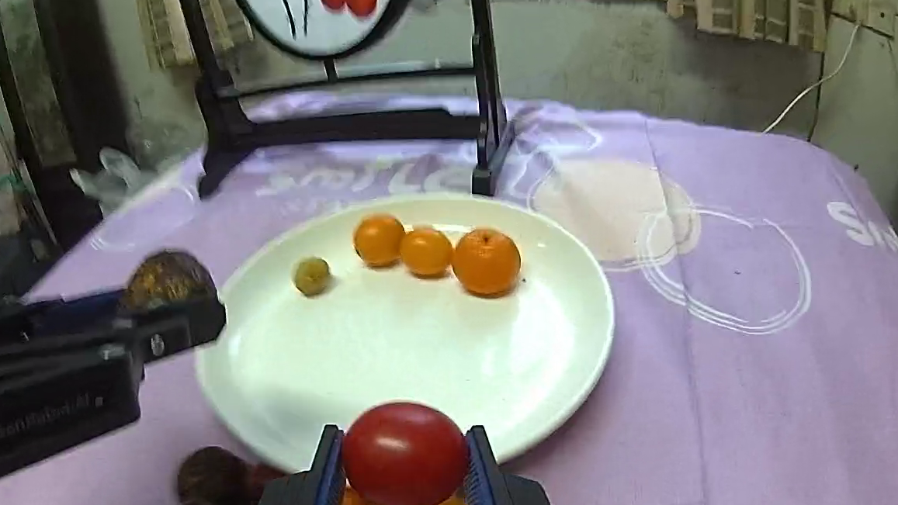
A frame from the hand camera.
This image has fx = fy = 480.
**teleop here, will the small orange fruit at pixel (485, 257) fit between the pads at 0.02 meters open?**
No.

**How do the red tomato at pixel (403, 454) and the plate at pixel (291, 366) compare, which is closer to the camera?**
The red tomato.

